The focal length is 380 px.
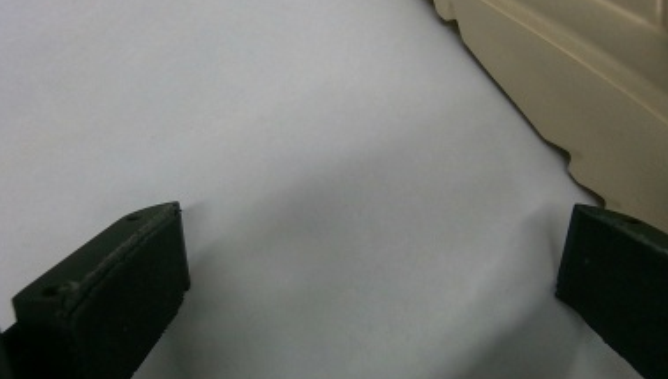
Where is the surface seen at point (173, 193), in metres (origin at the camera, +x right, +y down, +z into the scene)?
(-0.047, 0.001, 0.113)

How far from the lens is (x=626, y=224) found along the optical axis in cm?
7.3

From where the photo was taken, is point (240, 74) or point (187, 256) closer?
point (187, 256)

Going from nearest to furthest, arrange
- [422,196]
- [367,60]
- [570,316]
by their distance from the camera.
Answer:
[570,316] → [422,196] → [367,60]

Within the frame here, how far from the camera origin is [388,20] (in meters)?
0.140

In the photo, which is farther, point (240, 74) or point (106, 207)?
point (240, 74)

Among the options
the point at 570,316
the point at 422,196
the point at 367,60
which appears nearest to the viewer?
the point at 570,316

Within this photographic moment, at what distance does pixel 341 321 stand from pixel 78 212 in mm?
72

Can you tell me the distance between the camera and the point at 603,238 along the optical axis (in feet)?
0.245

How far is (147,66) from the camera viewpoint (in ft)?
0.436

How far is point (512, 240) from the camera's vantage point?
0.105 meters

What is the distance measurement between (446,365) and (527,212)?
4.8cm

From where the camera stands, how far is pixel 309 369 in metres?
0.093

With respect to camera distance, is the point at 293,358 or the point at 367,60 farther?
the point at 367,60

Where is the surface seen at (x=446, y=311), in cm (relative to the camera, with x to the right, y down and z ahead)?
(2.9, 3.1, 9.8)

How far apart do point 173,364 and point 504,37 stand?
0.122 m

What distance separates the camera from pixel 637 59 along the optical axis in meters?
0.084

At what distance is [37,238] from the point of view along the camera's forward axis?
9.4cm

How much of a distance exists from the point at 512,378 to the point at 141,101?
0.443 feet

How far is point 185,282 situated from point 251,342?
0.077ft

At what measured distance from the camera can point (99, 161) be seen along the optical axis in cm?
11.8

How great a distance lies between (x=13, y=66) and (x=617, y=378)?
0.199 m

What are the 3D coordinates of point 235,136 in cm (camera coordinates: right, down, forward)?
(-3.1, -1.7, 12.0)
